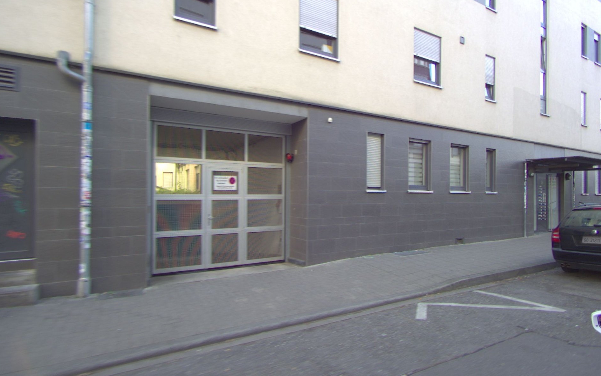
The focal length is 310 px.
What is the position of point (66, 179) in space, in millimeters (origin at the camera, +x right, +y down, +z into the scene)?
(-3492, -123, 4715)

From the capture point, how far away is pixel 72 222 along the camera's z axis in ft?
15.5

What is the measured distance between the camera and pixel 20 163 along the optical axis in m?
4.69

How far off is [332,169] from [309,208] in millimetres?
1019

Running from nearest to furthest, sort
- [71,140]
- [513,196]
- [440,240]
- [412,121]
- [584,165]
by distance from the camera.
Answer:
[71,140] → [412,121] → [440,240] → [513,196] → [584,165]

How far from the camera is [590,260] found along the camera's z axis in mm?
5805

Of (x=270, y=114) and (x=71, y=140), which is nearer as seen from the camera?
(x=71, y=140)

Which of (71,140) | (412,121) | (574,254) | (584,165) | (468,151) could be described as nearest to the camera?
(71,140)

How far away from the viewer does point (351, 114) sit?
7.35 metres

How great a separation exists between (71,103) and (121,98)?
67 cm

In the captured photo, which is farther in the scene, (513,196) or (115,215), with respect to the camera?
(513,196)

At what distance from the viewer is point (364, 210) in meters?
7.52

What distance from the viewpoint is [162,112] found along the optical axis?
239 inches

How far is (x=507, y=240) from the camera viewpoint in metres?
9.42

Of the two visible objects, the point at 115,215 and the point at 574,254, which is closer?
the point at 115,215

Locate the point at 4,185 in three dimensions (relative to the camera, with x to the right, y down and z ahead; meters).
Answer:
(-4.29, -0.03, 4.59)

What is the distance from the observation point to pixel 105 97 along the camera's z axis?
488 cm

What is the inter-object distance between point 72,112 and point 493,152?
441 inches

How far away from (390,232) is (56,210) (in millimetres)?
6809

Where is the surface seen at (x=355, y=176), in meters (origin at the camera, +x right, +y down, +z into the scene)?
(1.31, -0.27, 7.43)

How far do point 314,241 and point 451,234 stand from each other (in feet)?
15.6

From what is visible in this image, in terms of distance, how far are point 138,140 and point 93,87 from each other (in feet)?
3.12

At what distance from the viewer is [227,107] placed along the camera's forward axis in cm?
631
